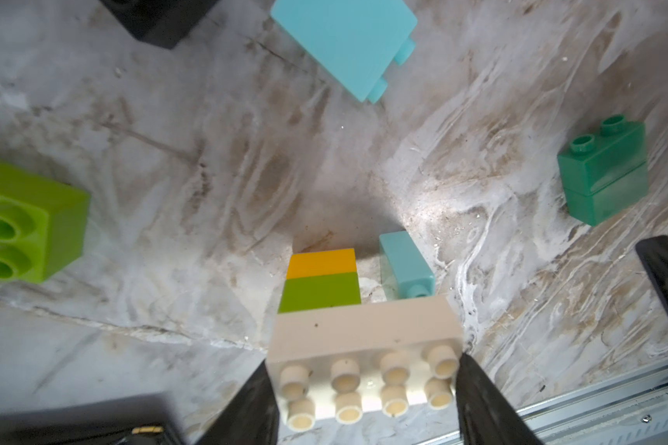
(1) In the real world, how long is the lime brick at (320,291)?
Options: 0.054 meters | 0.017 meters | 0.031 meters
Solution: 0.031 meters
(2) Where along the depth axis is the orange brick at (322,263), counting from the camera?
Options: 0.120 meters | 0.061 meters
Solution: 0.120 meters
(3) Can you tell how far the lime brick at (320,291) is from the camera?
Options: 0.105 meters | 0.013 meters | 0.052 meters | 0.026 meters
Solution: 0.105 meters
